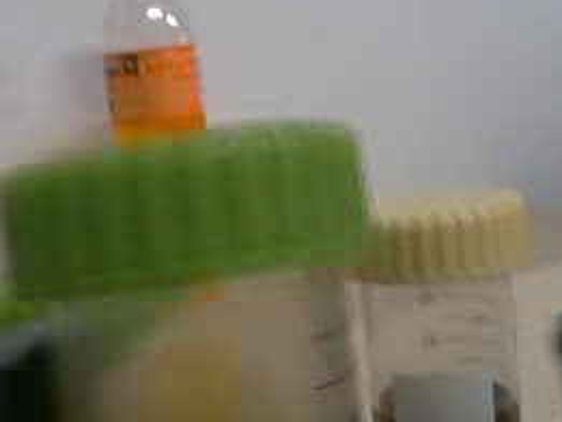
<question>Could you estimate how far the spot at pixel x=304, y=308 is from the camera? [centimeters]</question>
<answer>About 8.4 cm.</answer>
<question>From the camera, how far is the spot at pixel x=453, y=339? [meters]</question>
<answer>About 0.153 m.</answer>
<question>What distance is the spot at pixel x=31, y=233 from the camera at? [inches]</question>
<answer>About 3.2 in.</answer>
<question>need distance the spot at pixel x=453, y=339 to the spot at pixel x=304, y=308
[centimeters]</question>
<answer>About 7.6 cm.</answer>
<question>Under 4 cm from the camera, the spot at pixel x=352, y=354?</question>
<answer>No.</answer>
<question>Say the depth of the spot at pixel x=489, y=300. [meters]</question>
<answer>About 0.157 m.</answer>
